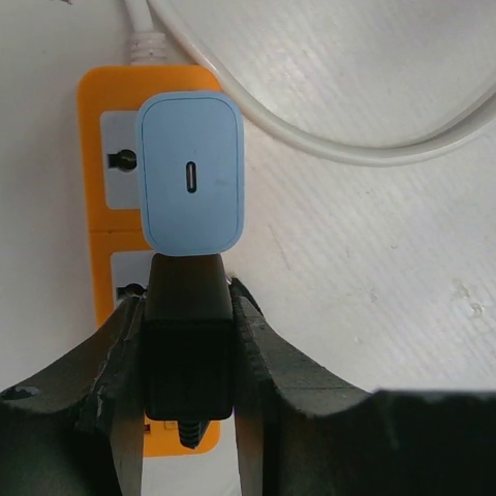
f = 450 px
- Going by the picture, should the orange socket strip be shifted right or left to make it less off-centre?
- right
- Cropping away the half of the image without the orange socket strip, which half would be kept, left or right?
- left
